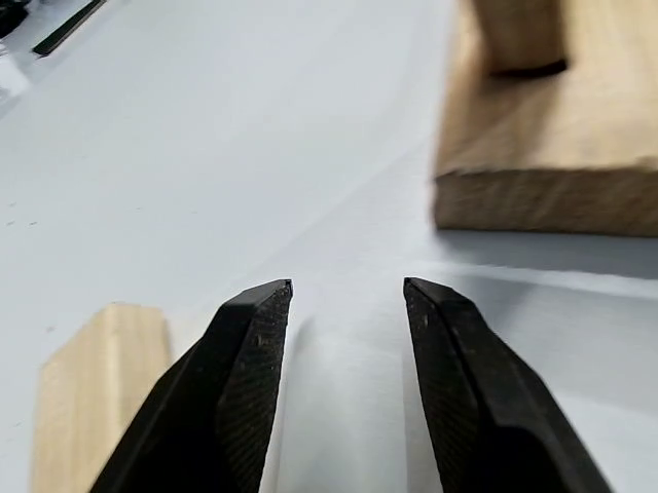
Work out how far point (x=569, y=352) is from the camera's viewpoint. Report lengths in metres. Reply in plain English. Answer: The depth of point (x=569, y=352) is 0.081 metres.
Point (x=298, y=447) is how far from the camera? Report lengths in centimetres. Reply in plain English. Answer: The camera sees point (x=298, y=447) at a depth of 9.1 centimetres.
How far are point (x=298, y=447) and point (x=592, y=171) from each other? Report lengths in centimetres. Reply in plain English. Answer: The 3D distance between point (x=298, y=447) and point (x=592, y=171) comes to 10.7 centimetres.
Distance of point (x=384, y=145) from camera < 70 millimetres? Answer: No
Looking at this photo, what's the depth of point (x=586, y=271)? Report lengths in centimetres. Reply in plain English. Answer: Point (x=586, y=271) sits 8.9 centimetres from the camera.
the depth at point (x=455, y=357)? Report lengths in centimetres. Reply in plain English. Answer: Relative to the camera, point (x=455, y=357) sits at a depth of 6.0 centimetres.
